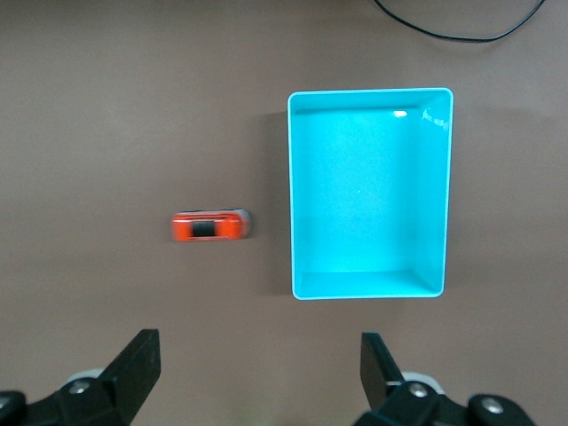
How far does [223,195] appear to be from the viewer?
62.9 centimetres

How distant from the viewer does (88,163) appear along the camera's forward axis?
0.624 metres

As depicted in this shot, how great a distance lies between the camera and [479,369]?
670 millimetres

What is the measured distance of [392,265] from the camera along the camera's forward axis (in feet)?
2.103

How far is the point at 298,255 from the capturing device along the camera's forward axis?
0.642 meters

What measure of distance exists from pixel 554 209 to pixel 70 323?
944 mm

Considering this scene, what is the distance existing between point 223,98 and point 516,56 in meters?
0.505

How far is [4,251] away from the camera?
0.654 m

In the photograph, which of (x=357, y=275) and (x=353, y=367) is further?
(x=353, y=367)

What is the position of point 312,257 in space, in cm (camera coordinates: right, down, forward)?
(5.0, 8.1, 64.3)

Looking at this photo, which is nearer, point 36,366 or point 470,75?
point 470,75

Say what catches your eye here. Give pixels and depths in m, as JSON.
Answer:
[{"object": "box", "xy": [369, 287], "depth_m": 0.571}, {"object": "bus", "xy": [209, 227], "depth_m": 0.585}]

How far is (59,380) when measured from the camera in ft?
2.284

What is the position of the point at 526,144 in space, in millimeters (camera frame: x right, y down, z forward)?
(425, -124, 600)

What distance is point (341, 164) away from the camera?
0.614 meters

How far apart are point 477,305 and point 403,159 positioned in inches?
12.48

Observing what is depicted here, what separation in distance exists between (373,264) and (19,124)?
0.696 m
